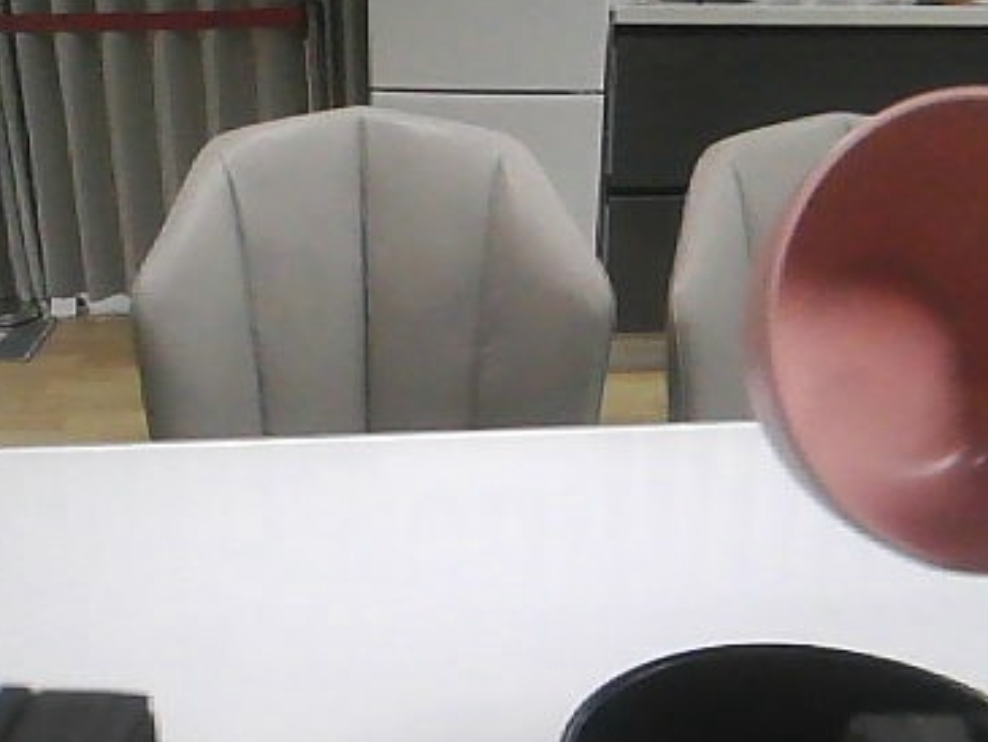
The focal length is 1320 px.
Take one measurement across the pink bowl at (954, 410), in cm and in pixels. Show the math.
Actual size ~ 12.8 cm
Opposite edges: (946, 91), (977, 570)
Apparent size = sqrt((977 - 946)**2 + (570 - 91)**2) = 480 px
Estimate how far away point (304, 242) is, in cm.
138.6
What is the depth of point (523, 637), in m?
0.691
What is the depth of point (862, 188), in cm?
37.6
